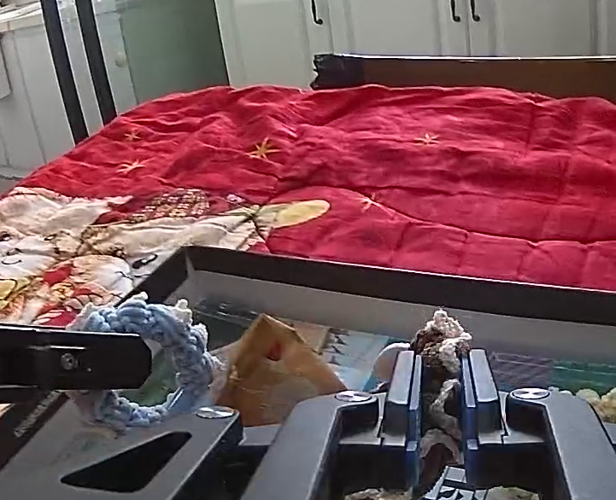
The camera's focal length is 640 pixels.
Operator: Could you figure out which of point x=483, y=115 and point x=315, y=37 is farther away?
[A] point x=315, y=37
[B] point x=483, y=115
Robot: [A] point x=315, y=37
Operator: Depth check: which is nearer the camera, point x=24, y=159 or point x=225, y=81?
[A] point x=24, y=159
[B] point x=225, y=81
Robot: [B] point x=225, y=81
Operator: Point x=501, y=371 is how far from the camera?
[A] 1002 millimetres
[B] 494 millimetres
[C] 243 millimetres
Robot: [C] 243 millimetres
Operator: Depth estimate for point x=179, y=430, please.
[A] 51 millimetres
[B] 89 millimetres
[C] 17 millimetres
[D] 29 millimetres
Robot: [B] 89 millimetres
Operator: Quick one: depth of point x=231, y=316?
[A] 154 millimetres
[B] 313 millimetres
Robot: [B] 313 millimetres
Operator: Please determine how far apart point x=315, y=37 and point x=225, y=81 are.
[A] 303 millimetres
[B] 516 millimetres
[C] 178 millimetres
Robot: [B] 516 millimetres
